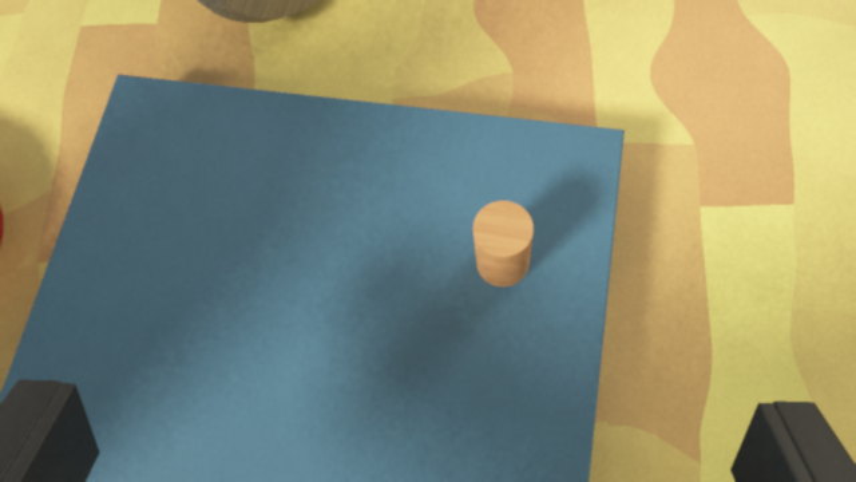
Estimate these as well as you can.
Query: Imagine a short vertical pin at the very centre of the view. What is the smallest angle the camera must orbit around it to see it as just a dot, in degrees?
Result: 20°
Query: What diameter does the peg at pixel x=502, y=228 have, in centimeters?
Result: 1.1 centimetres
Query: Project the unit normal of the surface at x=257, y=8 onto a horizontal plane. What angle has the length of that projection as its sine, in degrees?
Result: 90°
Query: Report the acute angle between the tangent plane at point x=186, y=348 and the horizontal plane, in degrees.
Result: 0°
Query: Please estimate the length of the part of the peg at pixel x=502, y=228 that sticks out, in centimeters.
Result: 2.0 centimetres
